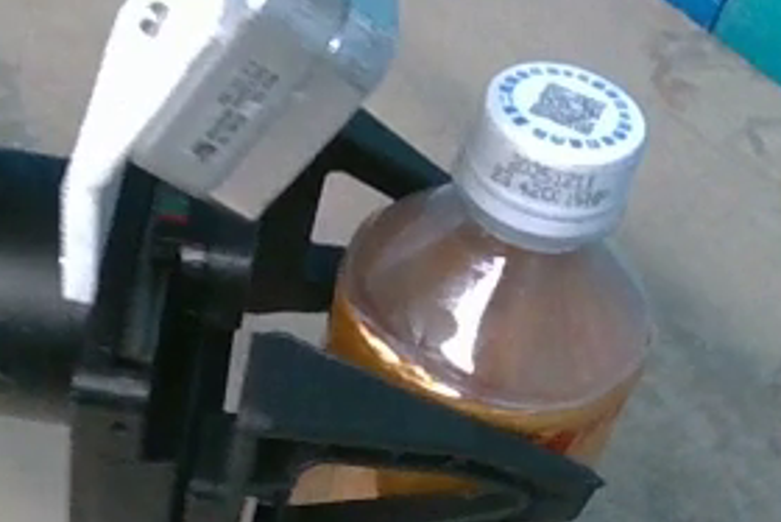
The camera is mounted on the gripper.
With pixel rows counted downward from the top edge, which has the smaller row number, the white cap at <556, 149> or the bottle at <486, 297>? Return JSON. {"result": "the white cap"}
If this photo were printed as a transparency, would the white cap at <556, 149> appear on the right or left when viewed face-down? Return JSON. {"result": "left"}
